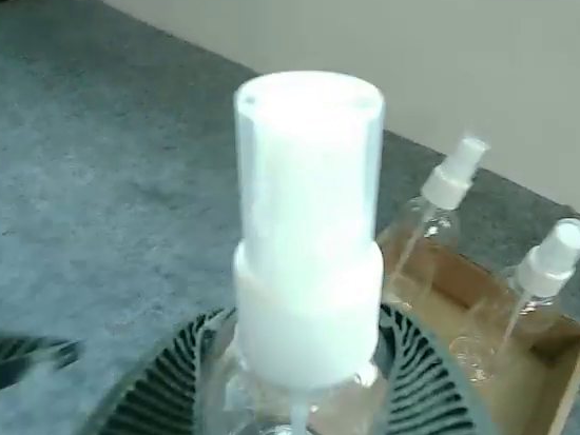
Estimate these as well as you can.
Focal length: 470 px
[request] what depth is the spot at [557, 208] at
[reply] 16.5 in.
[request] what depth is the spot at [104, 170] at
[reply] 16.8 in.
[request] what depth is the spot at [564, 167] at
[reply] 15.8 in.
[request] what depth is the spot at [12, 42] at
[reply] 21.9 in.
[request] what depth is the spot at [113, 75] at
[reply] 20.6 in.
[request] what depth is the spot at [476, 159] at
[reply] 9.9 in.
